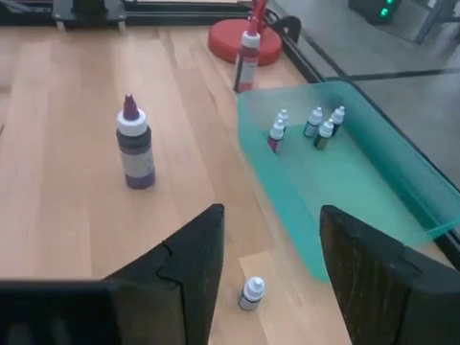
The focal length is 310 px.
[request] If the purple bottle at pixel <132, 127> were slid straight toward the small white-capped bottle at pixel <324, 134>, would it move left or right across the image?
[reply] Right
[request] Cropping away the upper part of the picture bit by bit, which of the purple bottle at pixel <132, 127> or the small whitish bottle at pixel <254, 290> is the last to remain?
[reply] The small whitish bottle
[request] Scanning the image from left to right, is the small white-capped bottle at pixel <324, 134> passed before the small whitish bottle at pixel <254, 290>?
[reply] No
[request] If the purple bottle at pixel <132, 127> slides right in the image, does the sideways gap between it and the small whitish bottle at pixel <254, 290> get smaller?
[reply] Yes
